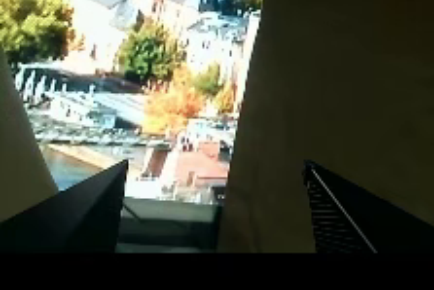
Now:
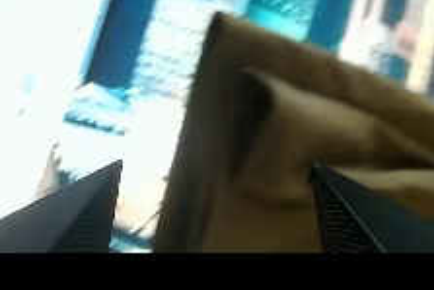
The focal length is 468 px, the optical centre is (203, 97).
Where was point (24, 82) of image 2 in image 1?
out of view
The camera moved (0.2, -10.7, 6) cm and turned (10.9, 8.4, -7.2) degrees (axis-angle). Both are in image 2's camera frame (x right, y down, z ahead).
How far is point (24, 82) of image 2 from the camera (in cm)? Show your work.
In image 1: out of view, so can't triangulate
Estimated depth ≈ 23.6 cm
